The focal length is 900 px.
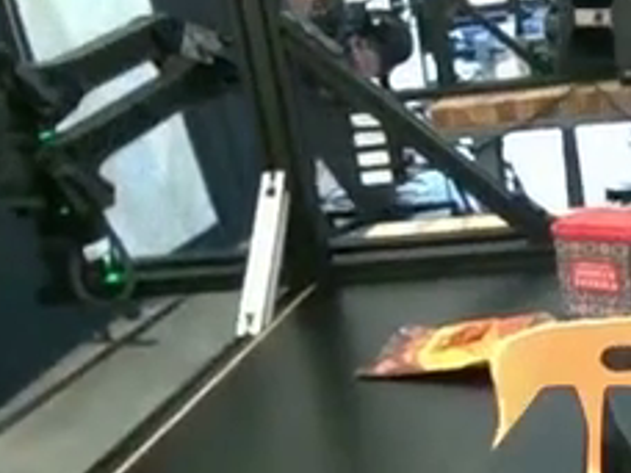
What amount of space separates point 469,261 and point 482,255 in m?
0.014

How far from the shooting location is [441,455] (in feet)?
1.578

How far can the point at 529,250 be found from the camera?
752mm

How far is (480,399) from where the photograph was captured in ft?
1.751

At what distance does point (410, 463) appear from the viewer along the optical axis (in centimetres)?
47.9

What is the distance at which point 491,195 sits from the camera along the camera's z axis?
0.746m

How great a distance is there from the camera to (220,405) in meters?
0.614

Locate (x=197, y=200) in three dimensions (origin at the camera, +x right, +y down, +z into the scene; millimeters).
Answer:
(-395, -124, 3400)

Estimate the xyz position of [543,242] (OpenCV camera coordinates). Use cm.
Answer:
(19.3, 0.4, 74.4)

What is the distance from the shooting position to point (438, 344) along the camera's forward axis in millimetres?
609

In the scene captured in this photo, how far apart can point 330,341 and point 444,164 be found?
18.3cm

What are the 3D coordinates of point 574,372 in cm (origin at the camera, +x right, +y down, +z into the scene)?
(12.2, 6.4, 40.8)

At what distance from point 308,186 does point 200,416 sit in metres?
0.265

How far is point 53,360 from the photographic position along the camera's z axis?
2948 mm

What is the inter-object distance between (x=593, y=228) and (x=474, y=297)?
17.6 cm

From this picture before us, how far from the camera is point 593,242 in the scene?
0.553 m

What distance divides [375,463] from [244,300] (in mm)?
289
